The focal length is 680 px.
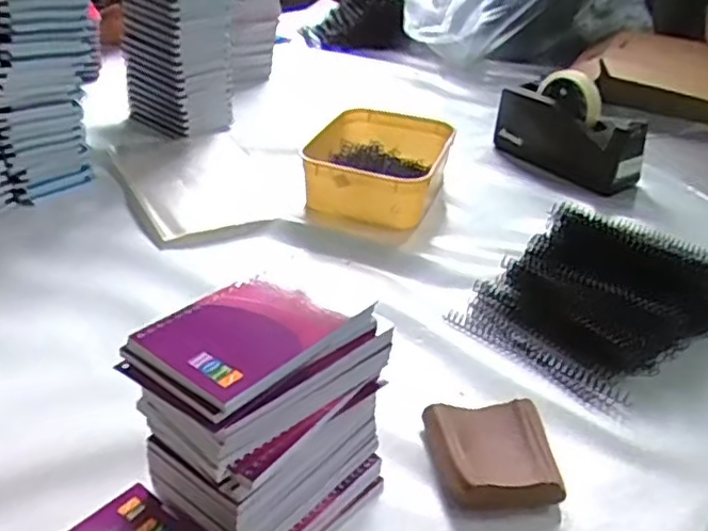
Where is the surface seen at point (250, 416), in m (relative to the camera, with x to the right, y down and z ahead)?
(-0.055, 0.080, 0.362)

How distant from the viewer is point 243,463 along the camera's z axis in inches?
14.52

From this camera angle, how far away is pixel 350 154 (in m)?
0.94

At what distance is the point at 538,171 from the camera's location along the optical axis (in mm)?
975

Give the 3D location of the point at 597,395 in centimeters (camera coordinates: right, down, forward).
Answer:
(20.4, 10.8, 57.2)

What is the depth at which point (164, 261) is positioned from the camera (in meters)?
0.71

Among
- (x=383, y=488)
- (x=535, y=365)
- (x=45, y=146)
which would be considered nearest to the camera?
(x=383, y=488)

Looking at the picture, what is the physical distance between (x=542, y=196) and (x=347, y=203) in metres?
0.27

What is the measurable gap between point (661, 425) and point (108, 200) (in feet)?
2.12

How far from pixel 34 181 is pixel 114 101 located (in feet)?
1.50

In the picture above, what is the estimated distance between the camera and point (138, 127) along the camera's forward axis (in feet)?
3.50

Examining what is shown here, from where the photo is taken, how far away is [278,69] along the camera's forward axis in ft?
5.46

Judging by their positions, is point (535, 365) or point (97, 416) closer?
point (97, 416)

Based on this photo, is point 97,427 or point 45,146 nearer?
point 97,427

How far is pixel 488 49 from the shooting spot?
1.35 m

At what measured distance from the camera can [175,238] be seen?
742 millimetres

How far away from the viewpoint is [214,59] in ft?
3.41

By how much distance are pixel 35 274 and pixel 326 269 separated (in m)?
0.29

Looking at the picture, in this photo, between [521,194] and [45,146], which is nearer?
[45,146]

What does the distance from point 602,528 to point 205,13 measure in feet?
2.78

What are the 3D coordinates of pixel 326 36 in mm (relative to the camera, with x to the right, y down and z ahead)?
(-62, -520, 1553)

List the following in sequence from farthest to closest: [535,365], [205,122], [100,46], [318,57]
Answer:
1. [318,57]
2. [100,46]
3. [205,122]
4. [535,365]

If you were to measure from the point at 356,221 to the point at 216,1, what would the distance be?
16.14 inches
